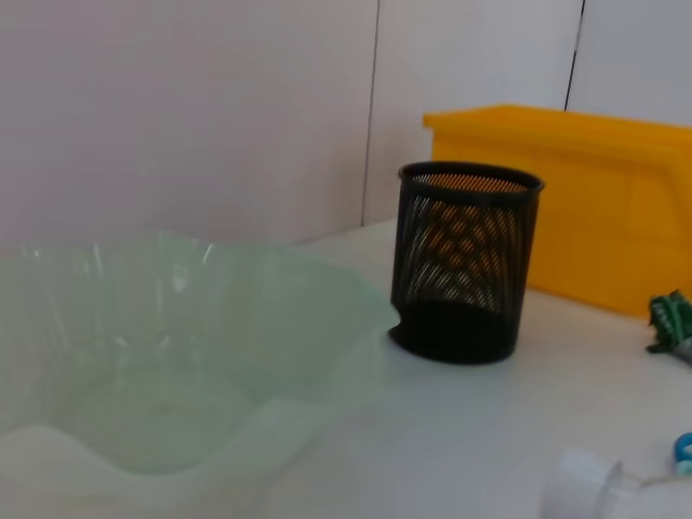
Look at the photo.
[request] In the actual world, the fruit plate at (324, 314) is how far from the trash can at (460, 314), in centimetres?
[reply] Close to 7.6 centimetres.
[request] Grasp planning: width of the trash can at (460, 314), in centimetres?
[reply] I'd say 7.5 centimetres.
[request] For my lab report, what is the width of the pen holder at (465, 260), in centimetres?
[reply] I'd say 7.6 centimetres.
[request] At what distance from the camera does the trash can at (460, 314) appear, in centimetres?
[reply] Roughly 37.0 centimetres from the viewpoint.
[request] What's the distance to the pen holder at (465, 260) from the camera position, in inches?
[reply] It's roughly 14.2 inches from the lens.
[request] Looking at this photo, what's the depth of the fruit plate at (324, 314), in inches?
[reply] 14.3 inches from the camera.
